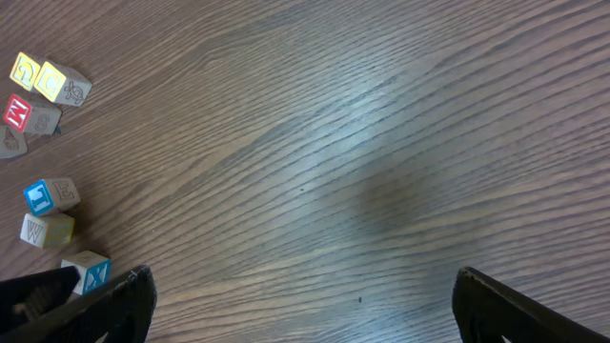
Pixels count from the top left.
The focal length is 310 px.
1. For alignment with the cream hammer-marked cube at column 45, row 230, is a left correction of the hand required?
yes
2. For alignment with the pale block at column 32, row 115, is a left correction of the hand required?
yes
3. What is the projected distance from the fingertips to the cream hammer-marked cube at column 45, row 230 along the approach direction?
7.2 inches
